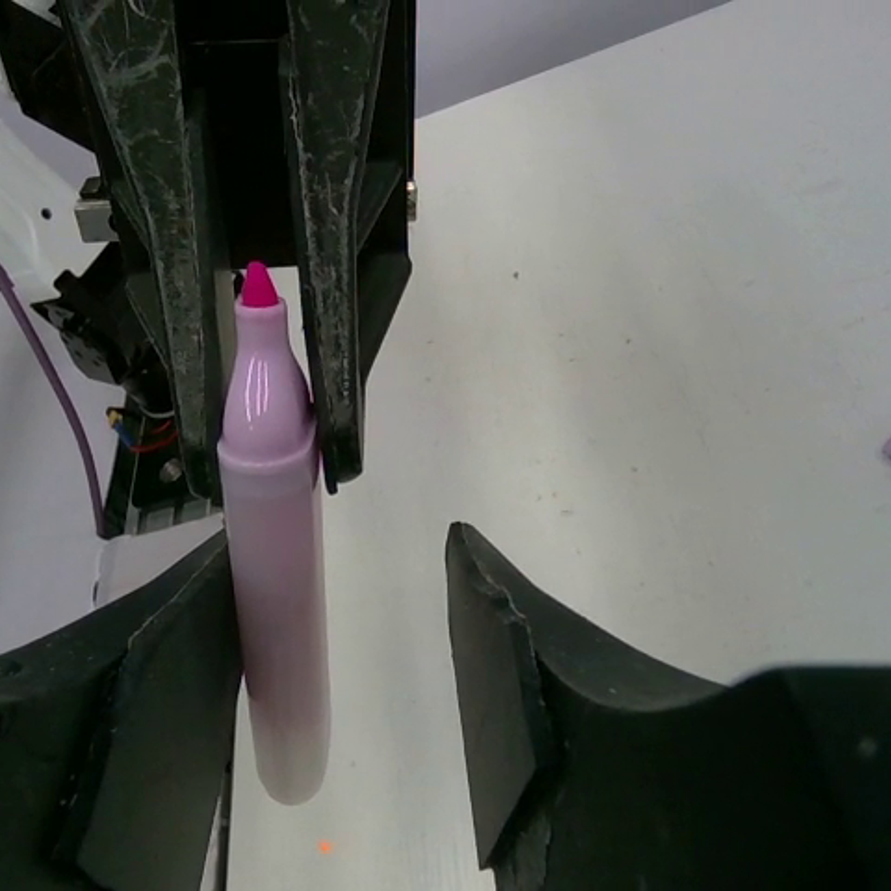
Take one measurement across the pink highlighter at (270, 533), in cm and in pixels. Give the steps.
True size: about 1.5 cm
Edge pixels: (228, 538), (321, 528)
Size in pixels = sqrt((321 - 228)^2 + (538 - 528)^2) = 94 px
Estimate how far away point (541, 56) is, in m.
0.690
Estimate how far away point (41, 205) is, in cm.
42.2
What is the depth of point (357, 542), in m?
0.444
